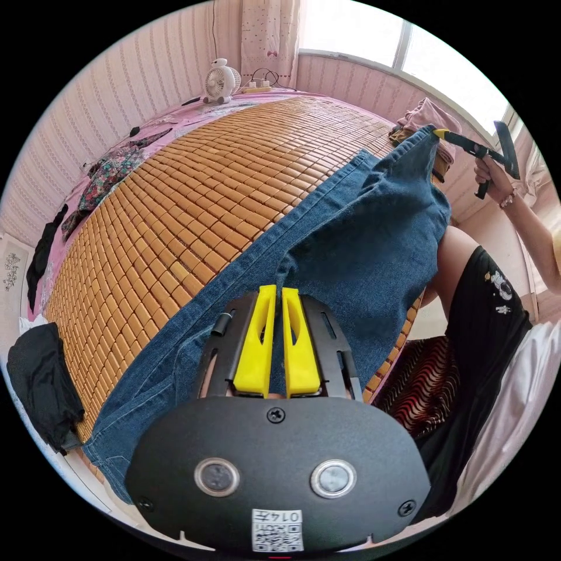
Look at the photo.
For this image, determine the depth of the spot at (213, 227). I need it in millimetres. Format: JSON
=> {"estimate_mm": 273}
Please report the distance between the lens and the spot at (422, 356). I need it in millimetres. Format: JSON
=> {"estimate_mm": 357}
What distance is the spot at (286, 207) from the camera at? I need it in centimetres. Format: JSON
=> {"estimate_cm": 28.5}
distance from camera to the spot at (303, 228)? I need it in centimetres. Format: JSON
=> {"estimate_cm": 26.8}
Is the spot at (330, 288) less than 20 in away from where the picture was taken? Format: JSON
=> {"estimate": true}
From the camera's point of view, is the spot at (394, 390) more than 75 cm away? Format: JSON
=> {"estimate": false}
